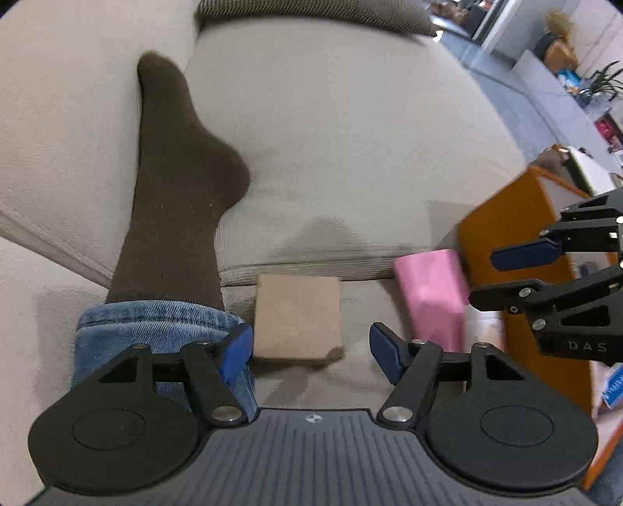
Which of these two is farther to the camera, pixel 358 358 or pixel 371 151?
pixel 371 151

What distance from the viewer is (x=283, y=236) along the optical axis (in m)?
0.232

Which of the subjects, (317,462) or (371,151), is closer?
(317,462)

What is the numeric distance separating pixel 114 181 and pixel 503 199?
0.341 m

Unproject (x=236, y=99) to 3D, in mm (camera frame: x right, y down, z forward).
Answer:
(-90, -185, 280)

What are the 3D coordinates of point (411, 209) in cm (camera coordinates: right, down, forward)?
(9.4, -5.3, 27.1)

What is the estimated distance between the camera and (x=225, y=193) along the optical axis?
227 millimetres

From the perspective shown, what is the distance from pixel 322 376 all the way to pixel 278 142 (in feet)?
0.711

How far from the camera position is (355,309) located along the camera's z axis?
0.731ft

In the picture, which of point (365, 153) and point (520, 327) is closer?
point (520, 327)

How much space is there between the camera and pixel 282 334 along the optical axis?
173 millimetres

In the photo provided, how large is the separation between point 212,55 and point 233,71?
0.058 metres

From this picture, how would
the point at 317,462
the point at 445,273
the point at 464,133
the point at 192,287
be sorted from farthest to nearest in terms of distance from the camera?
the point at 464,133 → the point at 445,273 → the point at 192,287 → the point at 317,462

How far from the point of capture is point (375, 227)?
25.4 centimetres

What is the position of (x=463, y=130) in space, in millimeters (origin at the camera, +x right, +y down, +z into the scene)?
(220, -197, 356)

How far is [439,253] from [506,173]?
23.3 centimetres

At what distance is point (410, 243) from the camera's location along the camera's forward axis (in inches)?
10.08

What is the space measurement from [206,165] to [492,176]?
1.159 feet

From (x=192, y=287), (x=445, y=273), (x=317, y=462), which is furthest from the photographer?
(x=445, y=273)

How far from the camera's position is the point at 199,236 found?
0.663 ft

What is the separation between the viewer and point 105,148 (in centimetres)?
17.4

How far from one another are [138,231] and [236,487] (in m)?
0.194

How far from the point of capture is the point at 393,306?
9.09 inches
